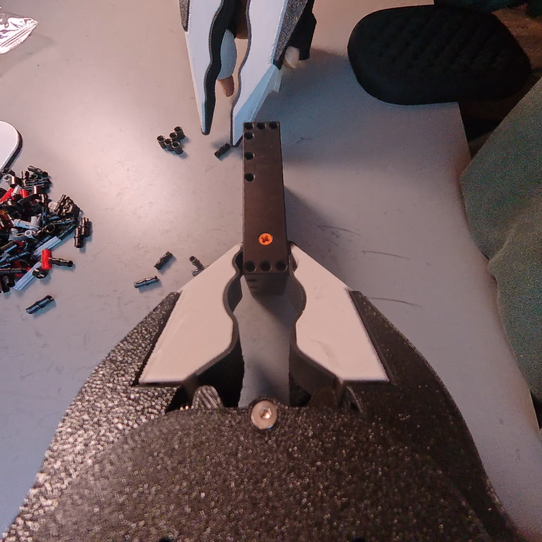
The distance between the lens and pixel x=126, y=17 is 27 cm.
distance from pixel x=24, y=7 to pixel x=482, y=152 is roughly 53 cm
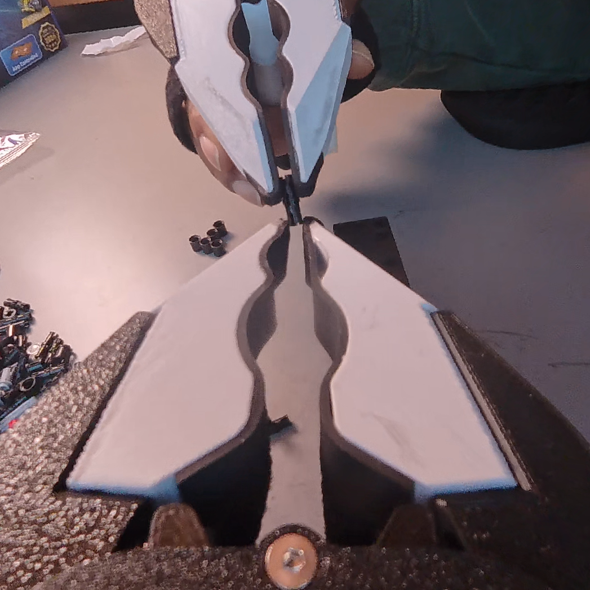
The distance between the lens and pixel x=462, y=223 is 27 cm.
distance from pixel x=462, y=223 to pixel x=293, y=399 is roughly 15 cm
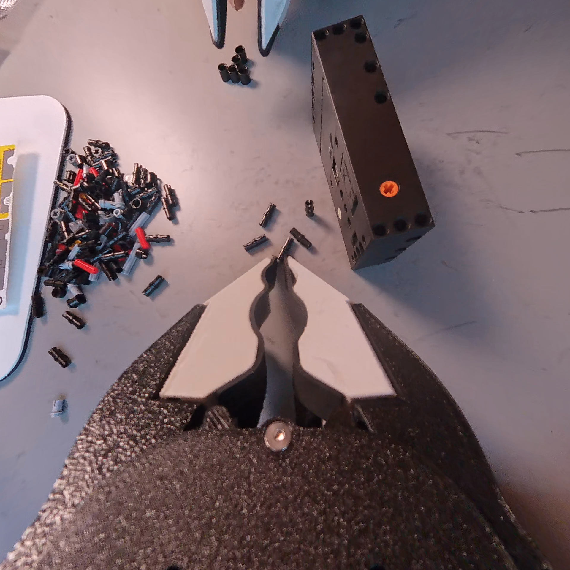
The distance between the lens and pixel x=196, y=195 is 17 cm.
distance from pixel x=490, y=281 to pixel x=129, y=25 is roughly 33 cm
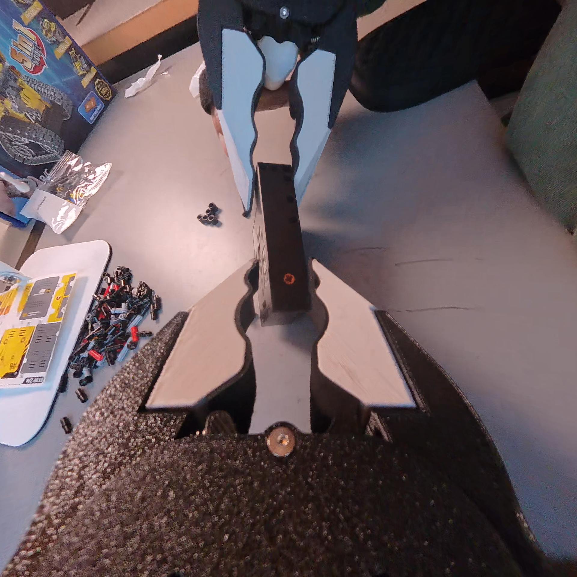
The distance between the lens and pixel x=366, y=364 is 7 cm.
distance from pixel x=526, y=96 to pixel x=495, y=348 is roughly 16 cm
